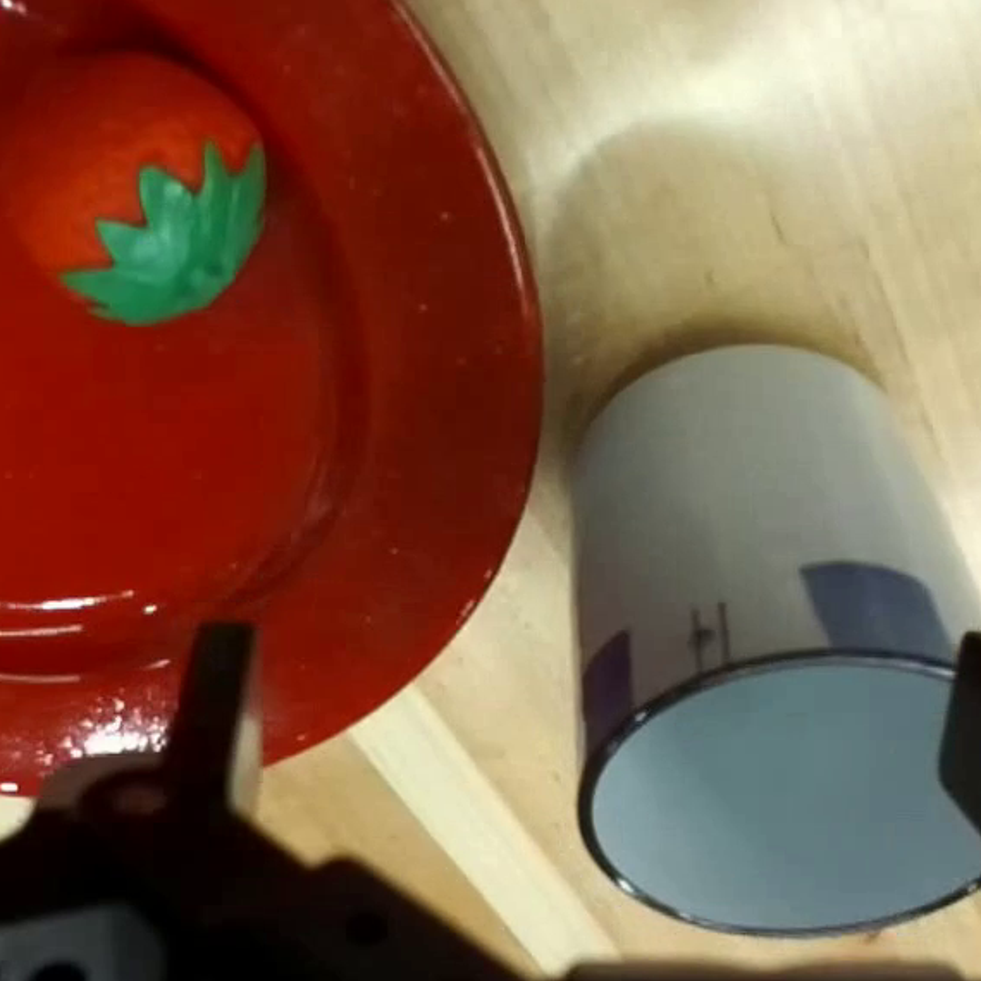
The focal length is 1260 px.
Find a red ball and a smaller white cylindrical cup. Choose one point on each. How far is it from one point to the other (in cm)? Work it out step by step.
Red ball: at (131, 186), depth ~ 20.4 cm
Smaller white cylindrical cup: at (734, 508), depth ~ 21.0 cm
Difference across the image ~ 11.2 cm
Depth difference = 21.0 - 20.4 = 0.6 cm
Distance = sqrt(difference across the image**2 + depth difference**2) = sqrt(11.2**2 + 0.6**2) = 11.2 cm
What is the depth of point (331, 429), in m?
0.273
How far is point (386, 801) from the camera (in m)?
0.365
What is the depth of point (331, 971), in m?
0.085
